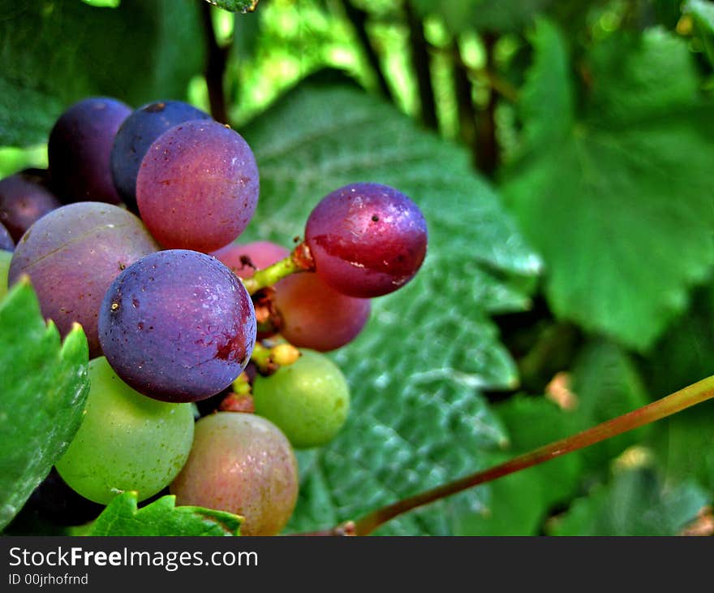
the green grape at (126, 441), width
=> 1.5 cm
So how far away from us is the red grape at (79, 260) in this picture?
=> 11.9 cm
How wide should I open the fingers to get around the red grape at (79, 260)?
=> 1.4 cm
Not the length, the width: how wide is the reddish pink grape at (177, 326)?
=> 1.5 cm
